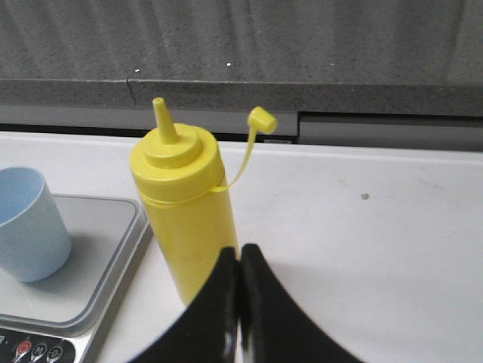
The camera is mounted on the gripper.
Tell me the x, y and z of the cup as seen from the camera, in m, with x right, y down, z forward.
-0.165, 0.059, 0.305
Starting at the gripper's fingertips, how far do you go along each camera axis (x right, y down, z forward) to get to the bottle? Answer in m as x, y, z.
-0.042, -0.037, 0.114
